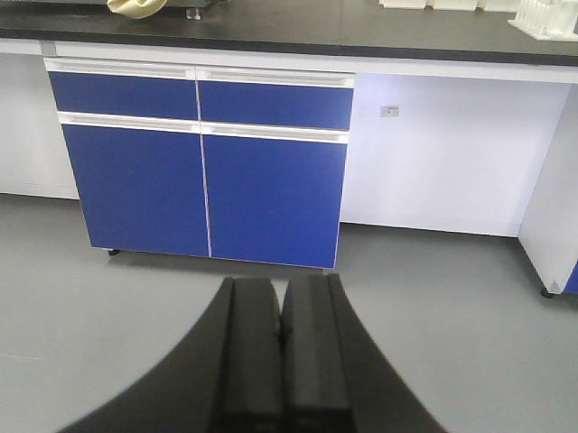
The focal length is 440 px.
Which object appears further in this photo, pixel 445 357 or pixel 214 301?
pixel 445 357

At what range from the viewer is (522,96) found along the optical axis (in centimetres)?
134.0

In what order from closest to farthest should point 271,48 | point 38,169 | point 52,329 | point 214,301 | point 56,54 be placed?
1. point 214,301
2. point 271,48
3. point 56,54
4. point 52,329
5. point 38,169

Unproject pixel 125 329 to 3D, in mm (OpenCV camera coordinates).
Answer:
(-423, 363, 1221)

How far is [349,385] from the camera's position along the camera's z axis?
74mm

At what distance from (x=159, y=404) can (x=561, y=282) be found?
1.47 metres

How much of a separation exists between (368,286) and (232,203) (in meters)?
0.50

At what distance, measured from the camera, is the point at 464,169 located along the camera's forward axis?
1479 mm

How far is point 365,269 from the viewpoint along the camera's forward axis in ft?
4.75

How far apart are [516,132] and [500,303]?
1.745 feet

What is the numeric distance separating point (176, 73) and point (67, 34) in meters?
0.27

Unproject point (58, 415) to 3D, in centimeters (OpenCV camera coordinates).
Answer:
(-50.3, 49.7, 101.2)

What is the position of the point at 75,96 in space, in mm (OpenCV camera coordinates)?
(-532, -266, 1162)

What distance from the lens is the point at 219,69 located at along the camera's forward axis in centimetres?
107.6

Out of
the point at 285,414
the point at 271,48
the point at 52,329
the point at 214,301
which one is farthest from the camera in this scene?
the point at 52,329

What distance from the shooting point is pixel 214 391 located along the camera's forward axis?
0.07 meters

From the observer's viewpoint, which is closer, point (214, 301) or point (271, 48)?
point (214, 301)

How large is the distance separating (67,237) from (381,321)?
110.5 cm

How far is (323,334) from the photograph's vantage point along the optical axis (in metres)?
0.09

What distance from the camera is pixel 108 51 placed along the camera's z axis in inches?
42.64

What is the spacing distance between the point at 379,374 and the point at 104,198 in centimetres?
134.7

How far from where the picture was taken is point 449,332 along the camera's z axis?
1.23m

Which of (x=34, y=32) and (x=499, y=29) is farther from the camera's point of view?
(x=499, y=29)
